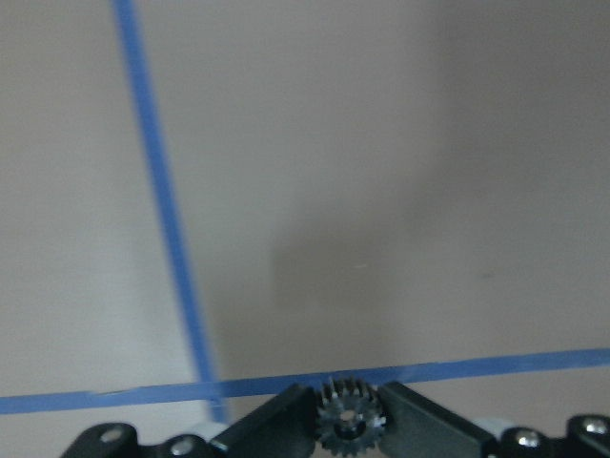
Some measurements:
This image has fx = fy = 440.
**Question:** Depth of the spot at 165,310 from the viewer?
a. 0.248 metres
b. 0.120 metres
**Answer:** a. 0.248 metres

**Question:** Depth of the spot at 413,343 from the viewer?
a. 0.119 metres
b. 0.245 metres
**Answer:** b. 0.245 metres

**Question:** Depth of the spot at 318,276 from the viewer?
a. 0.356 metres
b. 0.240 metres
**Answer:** b. 0.240 metres

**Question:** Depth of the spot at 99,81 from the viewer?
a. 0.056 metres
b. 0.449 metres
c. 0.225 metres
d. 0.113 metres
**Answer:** c. 0.225 metres

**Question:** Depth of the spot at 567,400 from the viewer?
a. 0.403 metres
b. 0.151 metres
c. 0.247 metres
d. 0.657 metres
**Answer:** c. 0.247 metres

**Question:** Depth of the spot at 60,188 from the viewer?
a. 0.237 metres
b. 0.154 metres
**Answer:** a. 0.237 metres

